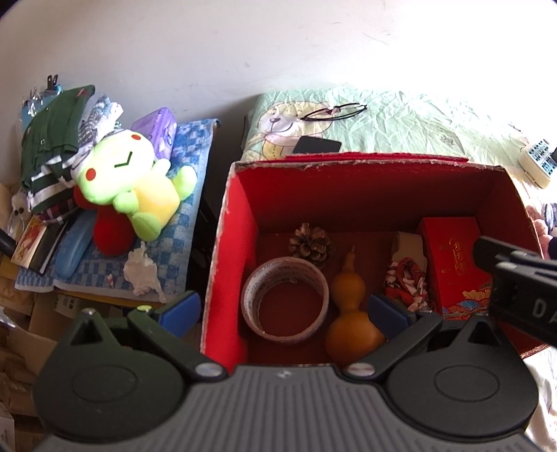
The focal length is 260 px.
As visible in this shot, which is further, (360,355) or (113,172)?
(113,172)

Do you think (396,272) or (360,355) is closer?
(360,355)

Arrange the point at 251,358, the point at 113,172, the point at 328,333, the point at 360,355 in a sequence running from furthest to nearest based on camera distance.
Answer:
the point at 113,172
the point at 251,358
the point at 328,333
the point at 360,355

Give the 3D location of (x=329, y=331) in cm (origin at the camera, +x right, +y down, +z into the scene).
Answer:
(4.0, 9.3, 22.8)

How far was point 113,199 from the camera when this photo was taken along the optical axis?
29.2 cm

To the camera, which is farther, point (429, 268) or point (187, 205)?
point (187, 205)

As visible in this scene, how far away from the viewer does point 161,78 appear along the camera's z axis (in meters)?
0.497

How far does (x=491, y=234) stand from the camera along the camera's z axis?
0.234 m

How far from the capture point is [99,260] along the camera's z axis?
14.40 inches

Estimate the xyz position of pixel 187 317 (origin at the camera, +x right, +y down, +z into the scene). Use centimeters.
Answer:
(-4.9, 4.3, 11.7)

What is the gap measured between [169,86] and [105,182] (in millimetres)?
375

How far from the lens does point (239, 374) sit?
0.057 meters

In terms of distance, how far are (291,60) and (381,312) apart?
0.547 meters

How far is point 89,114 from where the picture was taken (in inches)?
14.78

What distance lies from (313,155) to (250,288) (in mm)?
141

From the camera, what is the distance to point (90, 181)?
0.273m

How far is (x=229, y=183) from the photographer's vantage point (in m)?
0.218

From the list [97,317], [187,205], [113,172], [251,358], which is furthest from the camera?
[187,205]

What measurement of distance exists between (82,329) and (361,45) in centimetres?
60.4

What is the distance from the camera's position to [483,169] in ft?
0.679

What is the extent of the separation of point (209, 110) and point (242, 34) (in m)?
0.225

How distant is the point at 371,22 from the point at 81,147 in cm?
62.6

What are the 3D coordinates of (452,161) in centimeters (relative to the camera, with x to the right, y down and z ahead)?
(16.1, -6.8, 20.9)
